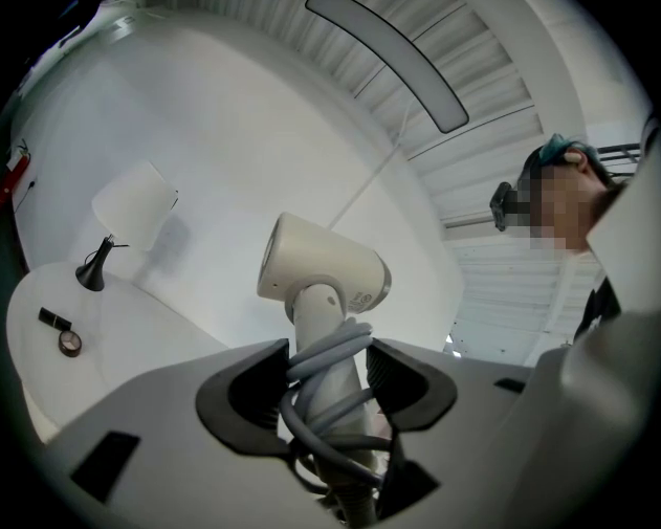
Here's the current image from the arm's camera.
Check: point (302, 192) nearer than 100cm to camera? Reply YES or NO.

YES

I'd like to know which is nearer the camera: point (374, 161) or point (320, 202).

Point (320, 202) is closer.

Estimate how far point (359, 299) lies from point (422, 186) in the physical scene.

Around 164cm.

